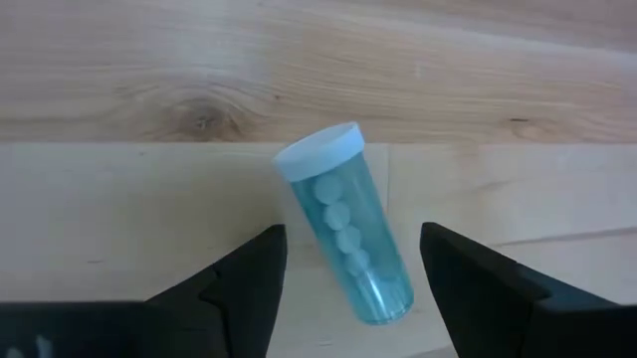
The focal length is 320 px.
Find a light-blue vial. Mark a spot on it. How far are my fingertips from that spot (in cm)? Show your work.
Where the fingertips would meet: at (351, 238), depth ≈ 11.0 cm
Light-blue vial: at (321, 164), depth ≈ 9.5 cm
Forward = object depth − fingertip depth = 9.5 − 11.0 = -1.5 cm
Right of the fingertips ≈ -1.0 cm
Down from the fingertips ≈ -2.4 cm
Straight-line distance = √(forward² + right² + down²) = √((-1.5)² + (-1.0)² + (-2.4)²) = 3.0 cm
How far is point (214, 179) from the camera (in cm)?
9.7
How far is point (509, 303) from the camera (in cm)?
6.3
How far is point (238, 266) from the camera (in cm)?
7.3
